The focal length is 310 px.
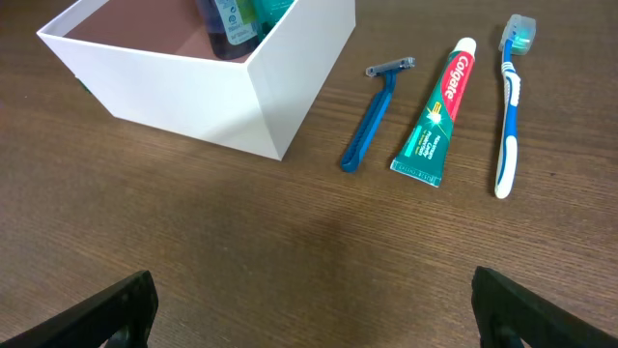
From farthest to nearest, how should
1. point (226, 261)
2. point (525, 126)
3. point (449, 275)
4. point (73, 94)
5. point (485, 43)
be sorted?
point (73, 94)
point (485, 43)
point (525, 126)
point (226, 261)
point (449, 275)

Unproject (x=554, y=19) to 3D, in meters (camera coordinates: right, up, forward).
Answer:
(0.240, 0.147, 0.299)

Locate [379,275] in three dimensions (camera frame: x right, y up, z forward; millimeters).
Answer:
(45, -64, 194)

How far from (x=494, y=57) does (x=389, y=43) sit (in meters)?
0.098

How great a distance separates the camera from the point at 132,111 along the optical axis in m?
0.291

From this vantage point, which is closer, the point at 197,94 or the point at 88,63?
the point at 197,94

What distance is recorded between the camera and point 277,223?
0.226 m

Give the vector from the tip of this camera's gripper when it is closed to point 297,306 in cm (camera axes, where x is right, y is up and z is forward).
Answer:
(-0.5, -4.7, 9.7)

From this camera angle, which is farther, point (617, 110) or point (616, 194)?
point (617, 110)

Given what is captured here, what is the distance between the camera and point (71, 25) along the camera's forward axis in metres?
0.258

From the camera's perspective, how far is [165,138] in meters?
0.294

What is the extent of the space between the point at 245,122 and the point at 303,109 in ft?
0.202

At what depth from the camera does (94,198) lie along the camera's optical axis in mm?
267

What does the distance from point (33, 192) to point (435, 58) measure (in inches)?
15.41

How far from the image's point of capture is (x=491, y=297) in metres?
0.084

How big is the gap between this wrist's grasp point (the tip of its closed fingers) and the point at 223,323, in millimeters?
126

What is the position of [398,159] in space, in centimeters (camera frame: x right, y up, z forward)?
(6.7, 0.9, 22.8)

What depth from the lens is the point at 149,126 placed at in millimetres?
307

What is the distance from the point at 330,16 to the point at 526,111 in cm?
17.8

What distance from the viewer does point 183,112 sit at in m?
0.253

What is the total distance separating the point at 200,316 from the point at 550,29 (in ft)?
1.268

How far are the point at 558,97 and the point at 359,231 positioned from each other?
0.645ft

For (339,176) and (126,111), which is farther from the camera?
(126,111)

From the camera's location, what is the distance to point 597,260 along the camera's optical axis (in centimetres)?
17.9

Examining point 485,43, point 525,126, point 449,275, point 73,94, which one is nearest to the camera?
point 449,275

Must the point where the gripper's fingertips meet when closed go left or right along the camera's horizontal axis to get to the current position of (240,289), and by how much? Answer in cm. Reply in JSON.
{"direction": "left", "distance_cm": 4.2}

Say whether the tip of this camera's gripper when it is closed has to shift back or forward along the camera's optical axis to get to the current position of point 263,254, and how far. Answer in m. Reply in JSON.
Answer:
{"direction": "forward", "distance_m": 0.120}
